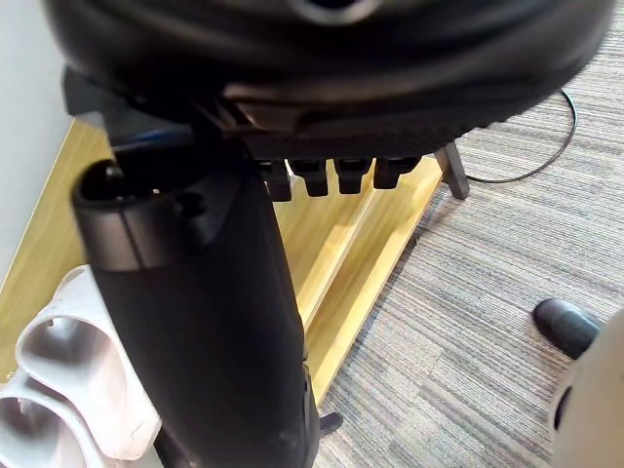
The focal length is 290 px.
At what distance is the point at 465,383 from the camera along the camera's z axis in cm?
51.0

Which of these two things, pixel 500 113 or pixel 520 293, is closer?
pixel 500 113

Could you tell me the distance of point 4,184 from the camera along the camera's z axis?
302 mm

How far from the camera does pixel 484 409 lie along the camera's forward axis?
19.23 inches

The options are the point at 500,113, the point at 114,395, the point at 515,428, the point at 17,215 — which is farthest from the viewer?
the point at 515,428

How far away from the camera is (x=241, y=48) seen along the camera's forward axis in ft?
0.136

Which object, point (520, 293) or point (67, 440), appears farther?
point (520, 293)

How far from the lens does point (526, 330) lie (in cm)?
48.5

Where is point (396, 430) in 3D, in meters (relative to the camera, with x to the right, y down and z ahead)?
(0.145, 0.357, 0.546)

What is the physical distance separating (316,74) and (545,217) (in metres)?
0.606

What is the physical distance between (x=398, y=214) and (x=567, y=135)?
330mm

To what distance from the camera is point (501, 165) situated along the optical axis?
0.560 metres

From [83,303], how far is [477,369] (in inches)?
22.43

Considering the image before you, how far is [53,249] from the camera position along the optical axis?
0.326m

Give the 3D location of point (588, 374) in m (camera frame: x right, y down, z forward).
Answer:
(0.203, 0.103, 0.217)

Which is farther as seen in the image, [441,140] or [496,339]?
[496,339]

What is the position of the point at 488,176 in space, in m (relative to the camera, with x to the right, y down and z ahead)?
(0.329, -0.118, 0.566)

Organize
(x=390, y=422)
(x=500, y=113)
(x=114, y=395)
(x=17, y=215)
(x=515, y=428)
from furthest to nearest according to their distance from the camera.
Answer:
(x=390, y=422) → (x=515, y=428) → (x=17, y=215) → (x=114, y=395) → (x=500, y=113)

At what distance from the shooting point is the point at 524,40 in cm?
4.2

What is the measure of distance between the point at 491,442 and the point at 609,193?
445mm

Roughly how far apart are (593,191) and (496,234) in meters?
0.157

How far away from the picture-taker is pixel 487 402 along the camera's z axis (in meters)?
0.488
